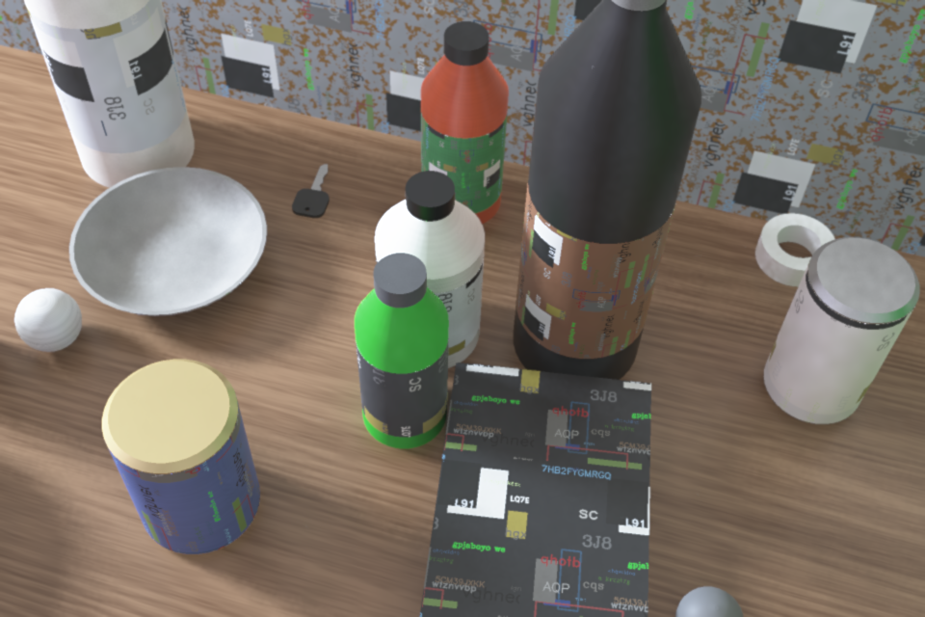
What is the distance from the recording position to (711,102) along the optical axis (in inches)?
40.89

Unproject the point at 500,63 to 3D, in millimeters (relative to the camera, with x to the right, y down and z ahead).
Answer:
(37, -236, 1076)

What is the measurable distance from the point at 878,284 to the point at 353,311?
351 millimetres

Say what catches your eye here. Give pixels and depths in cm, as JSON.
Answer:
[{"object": "bottle", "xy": [403, 355], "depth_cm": 64.7}, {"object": "can", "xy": [839, 329], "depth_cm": 66.6}]

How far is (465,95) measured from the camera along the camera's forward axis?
0.752 m

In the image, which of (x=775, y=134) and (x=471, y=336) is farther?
(x=775, y=134)

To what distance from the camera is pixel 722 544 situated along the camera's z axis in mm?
695

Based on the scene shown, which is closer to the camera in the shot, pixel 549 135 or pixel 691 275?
pixel 549 135

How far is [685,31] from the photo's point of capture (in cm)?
98.6

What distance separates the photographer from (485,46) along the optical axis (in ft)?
2.414

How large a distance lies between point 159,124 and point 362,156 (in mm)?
158

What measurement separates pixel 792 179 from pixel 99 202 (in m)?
0.643

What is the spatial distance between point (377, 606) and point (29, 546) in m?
0.217

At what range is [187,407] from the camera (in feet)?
2.026

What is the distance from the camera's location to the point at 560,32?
102.7 cm

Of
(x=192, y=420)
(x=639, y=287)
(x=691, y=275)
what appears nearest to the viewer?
(x=192, y=420)

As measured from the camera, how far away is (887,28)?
92.6 cm

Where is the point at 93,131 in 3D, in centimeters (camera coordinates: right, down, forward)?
(-26.8, -12.9, 81.5)
